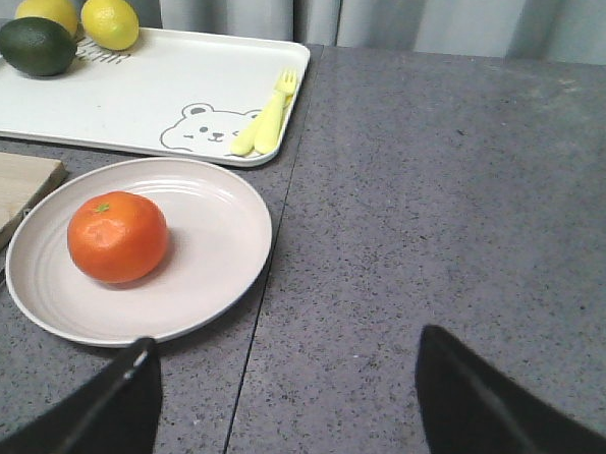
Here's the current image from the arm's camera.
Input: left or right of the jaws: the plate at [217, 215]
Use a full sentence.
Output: The plate at [217, 215] lies to the gripper's left.
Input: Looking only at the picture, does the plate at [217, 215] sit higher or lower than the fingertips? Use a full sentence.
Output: The plate at [217, 215] is higher in the picture.
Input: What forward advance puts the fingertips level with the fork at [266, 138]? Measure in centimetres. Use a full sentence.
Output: In the gripper's forward direction, the gap from the tips to the fork at [266, 138] measures 41.3 centimetres.
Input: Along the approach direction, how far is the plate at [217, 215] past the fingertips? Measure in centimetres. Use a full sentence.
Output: In the pointing direction, the distance still to close between the jaws and the plate at [217, 215] is 31.9 centimetres.
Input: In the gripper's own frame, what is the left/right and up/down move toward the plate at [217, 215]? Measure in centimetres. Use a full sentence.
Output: To center the plate at [217, 215] on the tool axis, the gripper moves 6.5 centimetres to the left and 7.0 centimetres down.
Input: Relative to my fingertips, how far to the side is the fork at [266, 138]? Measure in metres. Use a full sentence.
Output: The left/right gap between the gripper fingers and the fork at [266, 138] measures 0.025 metres to the left.
